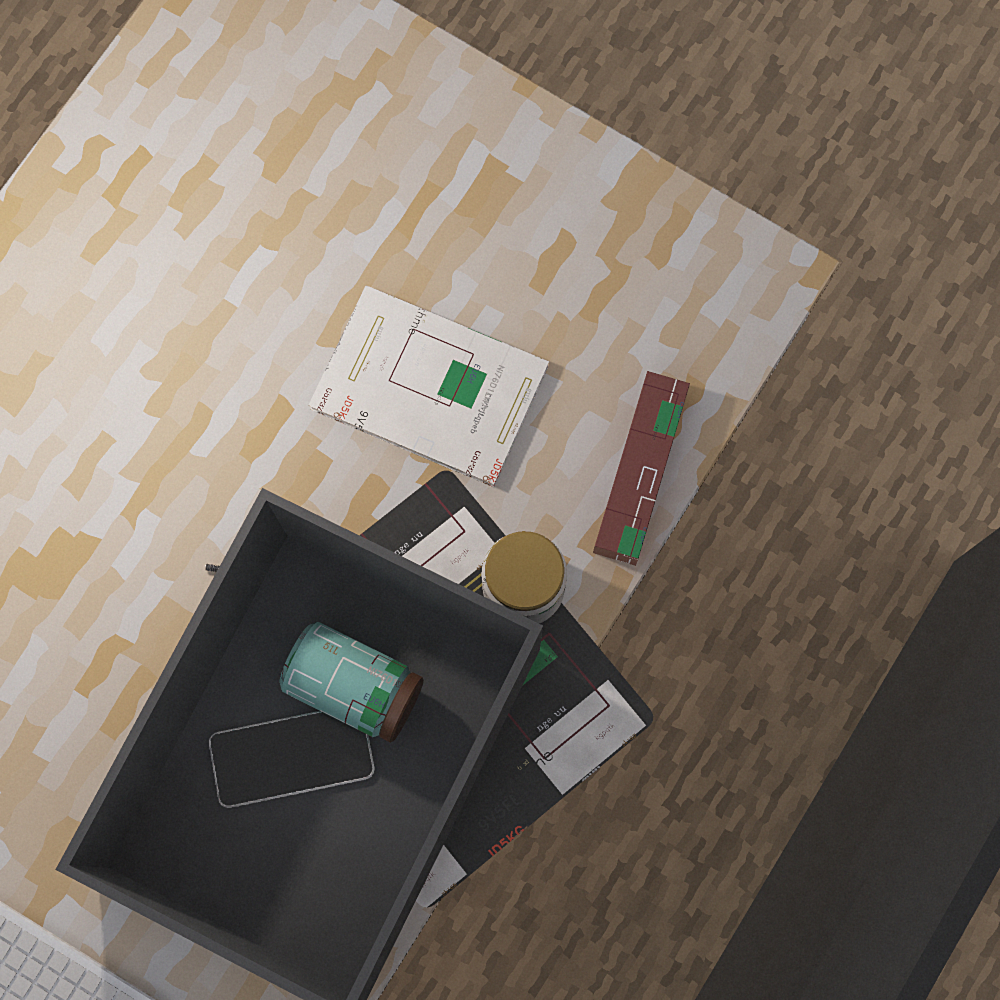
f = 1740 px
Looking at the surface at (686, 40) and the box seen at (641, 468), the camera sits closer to the box seen at (641, 468).
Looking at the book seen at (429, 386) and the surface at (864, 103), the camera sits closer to the book seen at (429, 386).
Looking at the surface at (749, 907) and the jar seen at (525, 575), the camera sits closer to the jar seen at (525, 575).
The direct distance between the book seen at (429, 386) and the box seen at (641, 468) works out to 24 cm.
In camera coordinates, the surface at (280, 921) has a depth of 174 cm.
